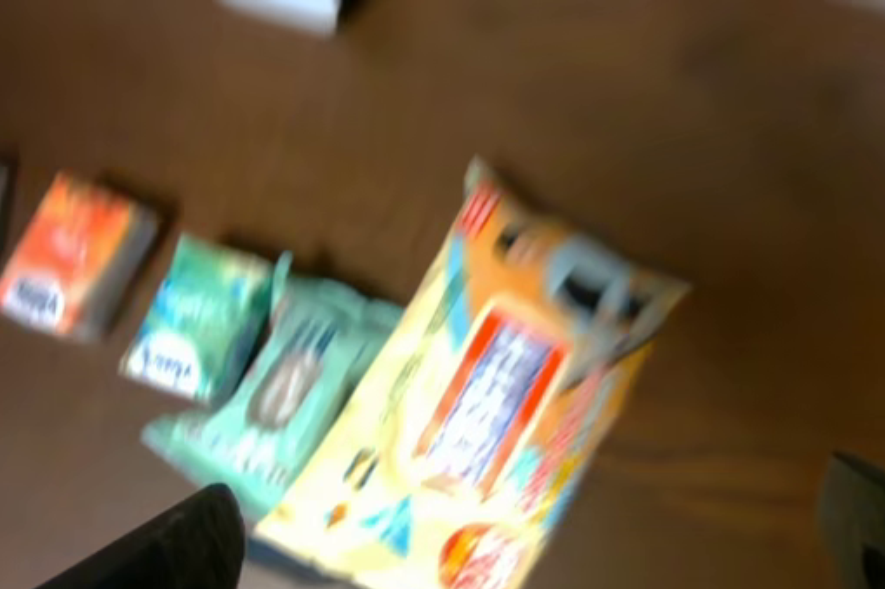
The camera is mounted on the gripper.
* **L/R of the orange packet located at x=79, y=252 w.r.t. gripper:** Left.
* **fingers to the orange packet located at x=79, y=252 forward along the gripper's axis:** 7.9 in.
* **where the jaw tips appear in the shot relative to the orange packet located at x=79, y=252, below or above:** Below.
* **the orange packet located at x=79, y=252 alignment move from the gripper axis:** Left 8.9 in and down 0.8 in.
